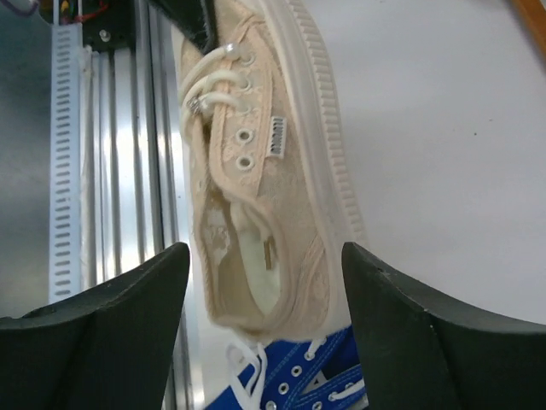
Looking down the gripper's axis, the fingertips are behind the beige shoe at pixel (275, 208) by 25 millimetres.
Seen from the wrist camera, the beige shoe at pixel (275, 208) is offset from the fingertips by 5 millimetres to the right.
